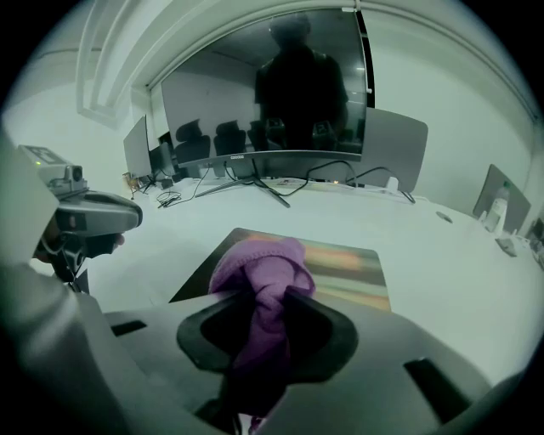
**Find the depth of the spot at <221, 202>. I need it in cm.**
34.6 cm

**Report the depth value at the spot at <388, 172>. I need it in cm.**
30.8 cm

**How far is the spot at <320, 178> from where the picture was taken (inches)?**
16.4 in

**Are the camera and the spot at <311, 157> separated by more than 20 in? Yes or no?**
No

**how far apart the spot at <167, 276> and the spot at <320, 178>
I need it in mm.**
473 mm

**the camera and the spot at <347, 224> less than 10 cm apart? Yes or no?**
No

